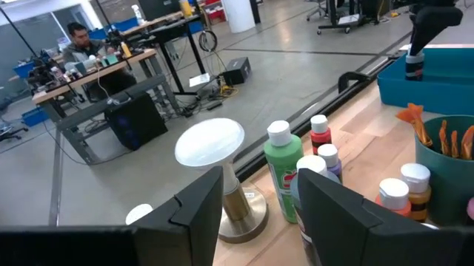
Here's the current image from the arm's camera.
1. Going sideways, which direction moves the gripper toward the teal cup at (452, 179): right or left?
right
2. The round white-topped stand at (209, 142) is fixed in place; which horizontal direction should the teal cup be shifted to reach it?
left
